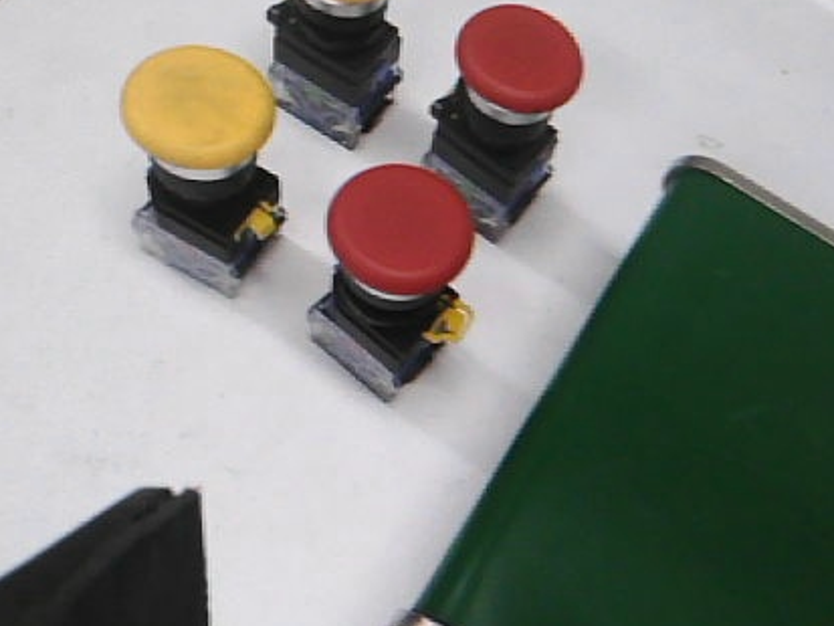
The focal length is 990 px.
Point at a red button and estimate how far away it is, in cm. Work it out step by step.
Pixel: (519, 59)
Edge pixels: (462, 29), (576, 86)
Size in the image = √((576 − 462)² + (86 − 29)²) = 127 px
Physical size ≈ 3.7 cm
Distance from the camera = focal length × physical size / size in the image = 990 × 3.7 / 127 = 28.8 cm
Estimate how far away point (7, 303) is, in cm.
29.7
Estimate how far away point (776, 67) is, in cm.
41.2
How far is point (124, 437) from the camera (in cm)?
28.7
